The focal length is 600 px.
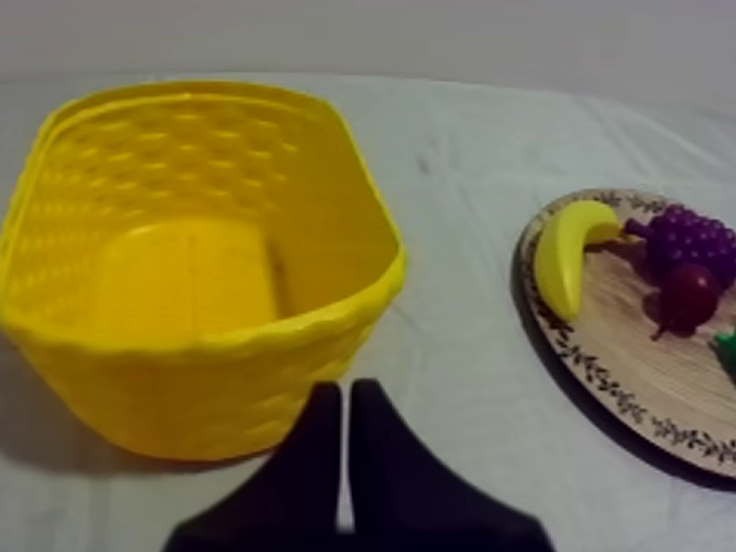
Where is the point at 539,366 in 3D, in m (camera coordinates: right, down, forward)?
(0.115, 0.060, 0.383)

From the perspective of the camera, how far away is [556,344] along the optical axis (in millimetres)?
383

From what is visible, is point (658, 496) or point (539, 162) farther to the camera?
point (539, 162)

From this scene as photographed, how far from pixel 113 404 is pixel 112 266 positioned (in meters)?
0.180

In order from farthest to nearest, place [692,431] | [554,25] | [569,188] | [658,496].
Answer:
[554,25]
[569,188]
[692,431]
[658,496]

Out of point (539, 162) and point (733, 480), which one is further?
point (539, 162)

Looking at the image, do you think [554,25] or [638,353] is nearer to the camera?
[638,353]

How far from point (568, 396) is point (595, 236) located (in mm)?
158

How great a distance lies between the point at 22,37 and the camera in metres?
0.560

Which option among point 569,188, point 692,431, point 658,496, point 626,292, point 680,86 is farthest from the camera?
point 680,86

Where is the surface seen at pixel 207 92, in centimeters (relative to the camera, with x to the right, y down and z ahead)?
(-10.9, -12.6, 38.2)

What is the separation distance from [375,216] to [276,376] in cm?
10.8

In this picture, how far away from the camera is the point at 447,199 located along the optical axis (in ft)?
1.690

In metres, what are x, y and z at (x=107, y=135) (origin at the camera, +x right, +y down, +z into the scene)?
(-0.175, -0.096, 0.366)

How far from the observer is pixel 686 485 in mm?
322

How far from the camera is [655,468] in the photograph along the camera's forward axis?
33.1 cm

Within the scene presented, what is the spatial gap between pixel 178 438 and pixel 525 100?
0.614 meters

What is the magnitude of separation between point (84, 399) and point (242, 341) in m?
0.084

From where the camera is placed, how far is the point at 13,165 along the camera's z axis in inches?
18.39

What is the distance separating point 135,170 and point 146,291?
0.088m

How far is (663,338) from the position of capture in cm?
41.9

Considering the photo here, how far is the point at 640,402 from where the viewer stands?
1.171ft

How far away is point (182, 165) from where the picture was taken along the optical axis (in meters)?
0.410
